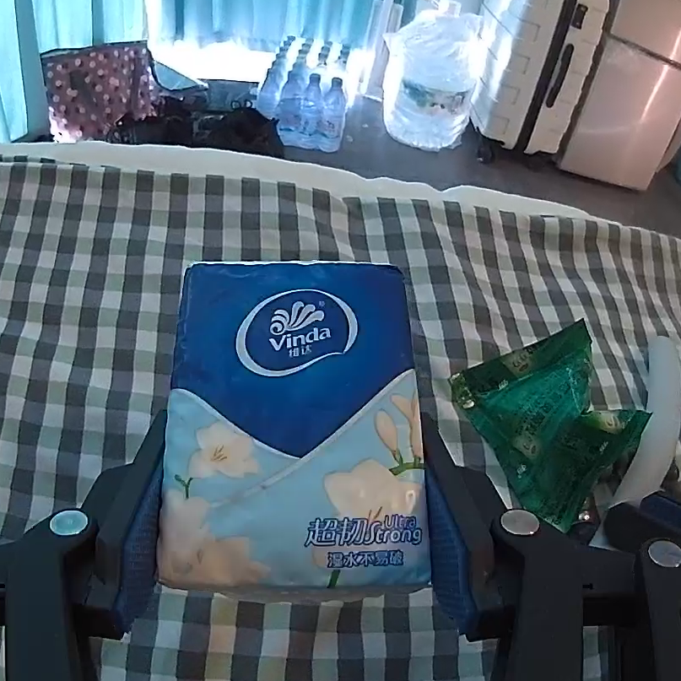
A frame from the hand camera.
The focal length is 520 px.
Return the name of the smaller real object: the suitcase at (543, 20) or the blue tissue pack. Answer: The blue tissue pack
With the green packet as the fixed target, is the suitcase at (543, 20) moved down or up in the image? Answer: Down
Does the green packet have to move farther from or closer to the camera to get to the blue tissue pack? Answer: Closer
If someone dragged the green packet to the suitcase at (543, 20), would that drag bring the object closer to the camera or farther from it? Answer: Farther
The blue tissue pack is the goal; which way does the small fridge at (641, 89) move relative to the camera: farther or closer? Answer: Closer
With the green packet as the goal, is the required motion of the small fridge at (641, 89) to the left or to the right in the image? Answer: Left
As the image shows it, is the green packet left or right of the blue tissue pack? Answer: Right
